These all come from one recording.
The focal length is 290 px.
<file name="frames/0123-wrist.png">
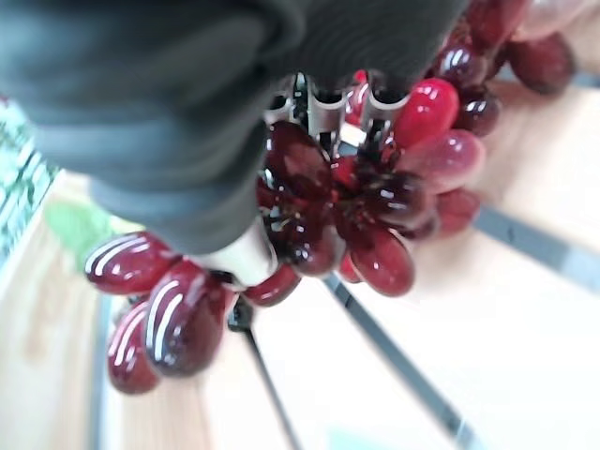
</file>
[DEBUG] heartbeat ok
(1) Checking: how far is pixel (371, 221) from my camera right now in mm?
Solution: 131mm
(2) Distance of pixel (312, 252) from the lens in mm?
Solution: 119mm
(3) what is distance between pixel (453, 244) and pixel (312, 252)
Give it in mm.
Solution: 120mm
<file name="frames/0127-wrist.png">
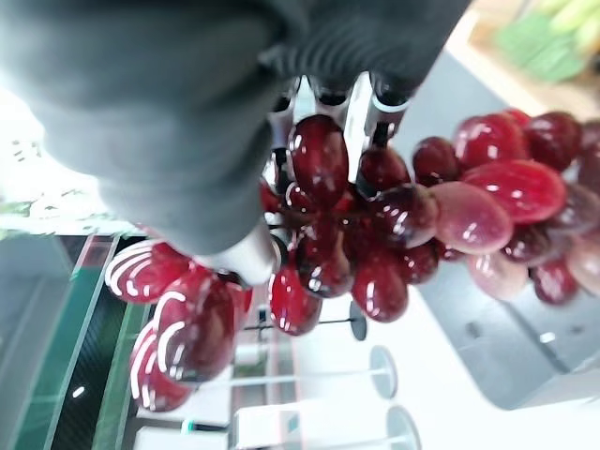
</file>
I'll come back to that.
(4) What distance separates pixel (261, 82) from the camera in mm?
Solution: 57mm
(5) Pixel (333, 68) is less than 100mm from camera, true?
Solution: Yep
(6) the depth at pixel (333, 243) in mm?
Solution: 115mm
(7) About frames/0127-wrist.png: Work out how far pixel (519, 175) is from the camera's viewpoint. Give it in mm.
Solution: 112mm
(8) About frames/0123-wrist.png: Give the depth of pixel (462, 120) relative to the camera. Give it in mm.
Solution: 170mm
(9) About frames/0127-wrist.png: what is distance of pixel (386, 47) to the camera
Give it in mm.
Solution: 64mm
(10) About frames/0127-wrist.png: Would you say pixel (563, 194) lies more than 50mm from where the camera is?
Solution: Yep
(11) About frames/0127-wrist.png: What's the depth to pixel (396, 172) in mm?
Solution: 129mm
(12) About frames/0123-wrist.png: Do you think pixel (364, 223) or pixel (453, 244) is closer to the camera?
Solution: Pixel (364, 223)
